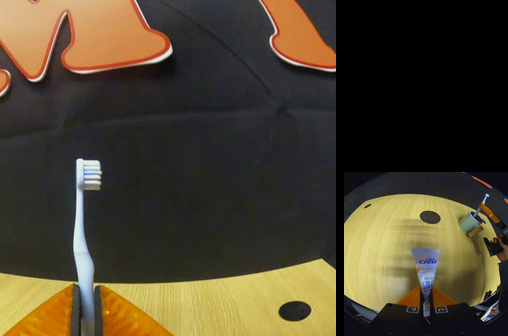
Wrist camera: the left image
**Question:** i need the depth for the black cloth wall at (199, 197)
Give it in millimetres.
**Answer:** approximately 314 mm

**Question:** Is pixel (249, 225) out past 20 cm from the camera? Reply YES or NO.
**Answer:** YES

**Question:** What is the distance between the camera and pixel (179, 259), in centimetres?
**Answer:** approximately 33.4 cm

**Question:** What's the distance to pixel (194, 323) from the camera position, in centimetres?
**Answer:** approximately 24.1 cm

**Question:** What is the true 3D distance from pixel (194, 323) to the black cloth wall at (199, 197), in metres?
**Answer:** approximately 0.189 m

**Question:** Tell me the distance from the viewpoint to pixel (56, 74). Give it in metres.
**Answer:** approximately 0.275 m

